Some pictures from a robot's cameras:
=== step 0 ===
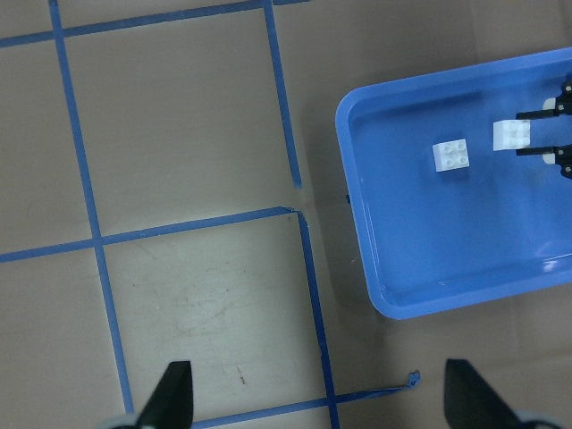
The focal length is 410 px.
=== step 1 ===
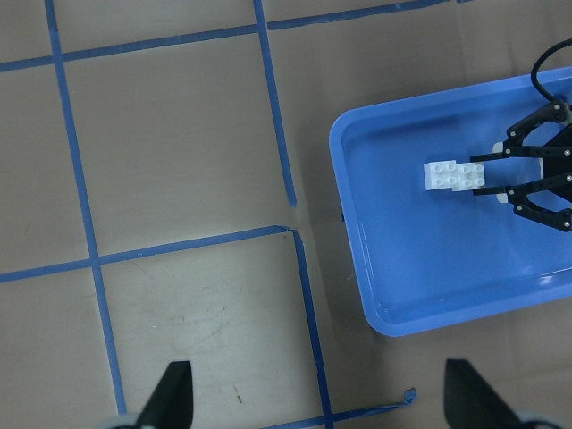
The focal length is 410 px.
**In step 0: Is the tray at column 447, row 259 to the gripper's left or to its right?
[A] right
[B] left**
[A] right

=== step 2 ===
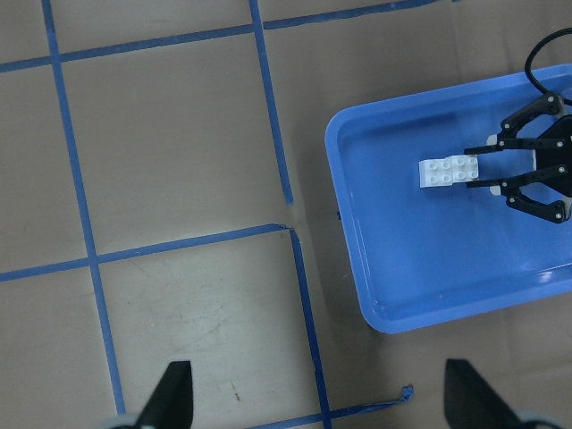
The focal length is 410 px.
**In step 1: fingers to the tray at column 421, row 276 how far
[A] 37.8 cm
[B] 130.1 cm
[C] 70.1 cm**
[A] 37.8 cm

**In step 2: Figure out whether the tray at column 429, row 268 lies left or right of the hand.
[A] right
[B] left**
[A] right

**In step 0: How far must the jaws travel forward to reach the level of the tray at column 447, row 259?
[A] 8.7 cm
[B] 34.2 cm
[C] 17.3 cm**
[B] 34.2 cm

